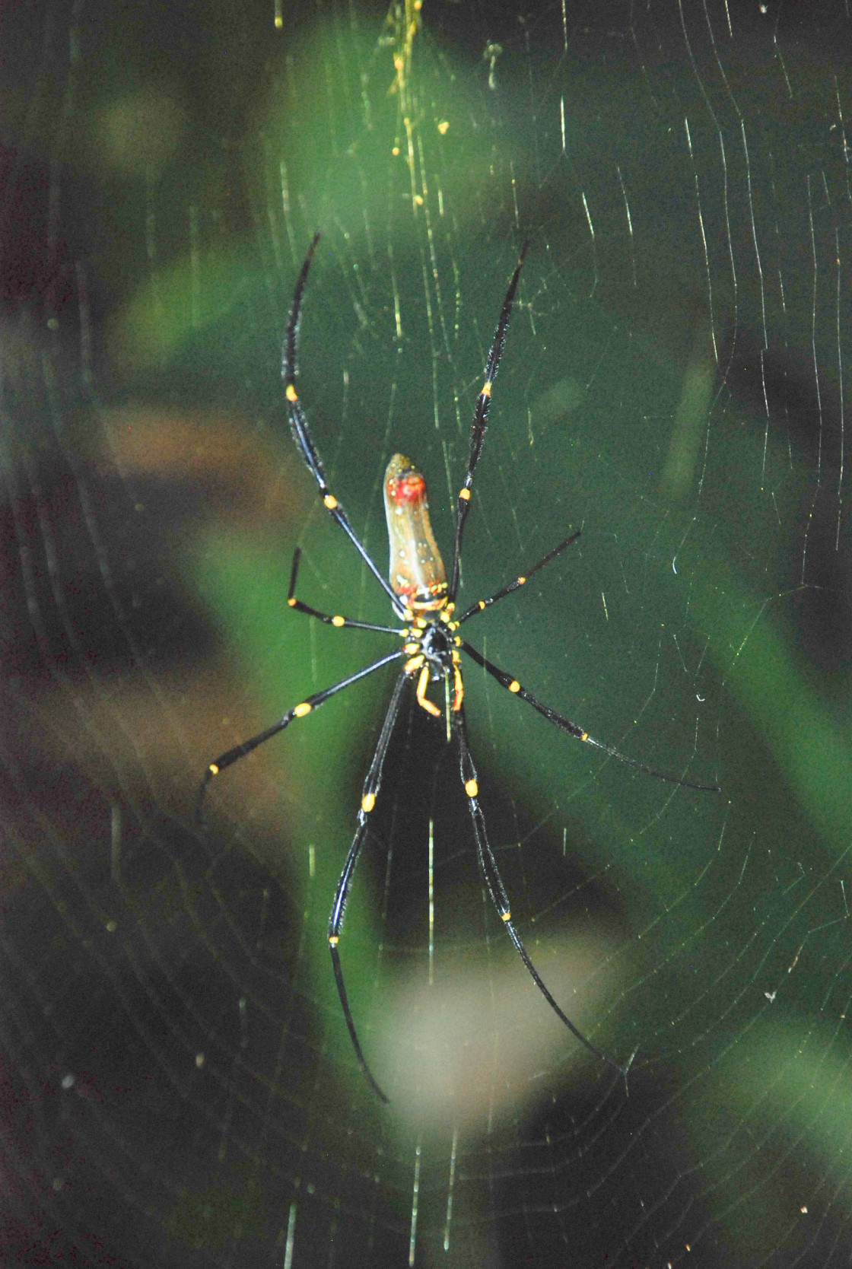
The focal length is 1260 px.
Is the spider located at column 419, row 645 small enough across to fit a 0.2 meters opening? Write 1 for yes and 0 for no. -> 1
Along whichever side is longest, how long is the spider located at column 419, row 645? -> 0.150 meters end to end.
